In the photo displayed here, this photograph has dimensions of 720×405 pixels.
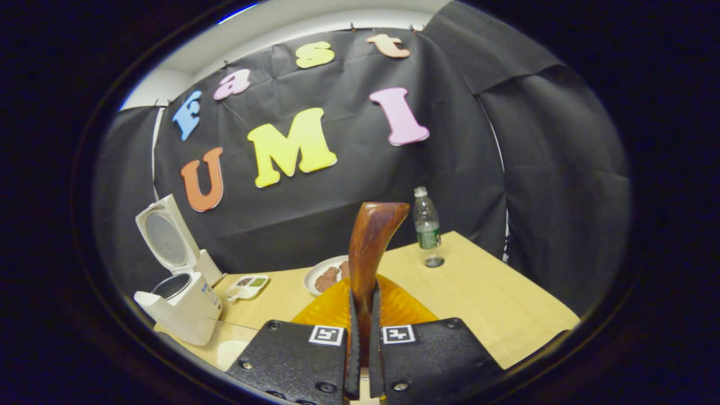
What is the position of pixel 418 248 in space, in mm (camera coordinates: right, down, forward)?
(189, 162, 558)

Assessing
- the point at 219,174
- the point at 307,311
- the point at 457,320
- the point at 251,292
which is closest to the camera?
the point at 457,320

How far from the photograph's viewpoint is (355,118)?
0.657 m

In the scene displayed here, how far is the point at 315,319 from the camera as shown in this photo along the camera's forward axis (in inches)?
3.12

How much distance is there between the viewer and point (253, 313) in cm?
34.4

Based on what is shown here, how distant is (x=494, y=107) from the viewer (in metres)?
0.531

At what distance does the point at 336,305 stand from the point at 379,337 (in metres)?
0.042

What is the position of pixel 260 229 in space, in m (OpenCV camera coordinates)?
(-0.420, 0.112, 0.663)

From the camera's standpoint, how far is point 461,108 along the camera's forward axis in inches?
24.88

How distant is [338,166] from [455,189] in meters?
0.509

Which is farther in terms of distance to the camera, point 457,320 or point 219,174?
point 219,174

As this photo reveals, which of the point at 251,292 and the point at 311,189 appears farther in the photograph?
the point at 311,189

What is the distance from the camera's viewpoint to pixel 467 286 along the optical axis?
1.020ft

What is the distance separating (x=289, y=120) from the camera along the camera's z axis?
0.652 m

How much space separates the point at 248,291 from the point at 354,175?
61.6cm

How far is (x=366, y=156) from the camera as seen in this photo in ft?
2.204

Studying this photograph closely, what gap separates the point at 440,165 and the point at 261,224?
2.605 feet

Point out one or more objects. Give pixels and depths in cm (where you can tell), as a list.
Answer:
- wooden spoon (371,242): 10.0 cm
- rice cooker (180,304)
- small dish (247,284): 48.9 cm
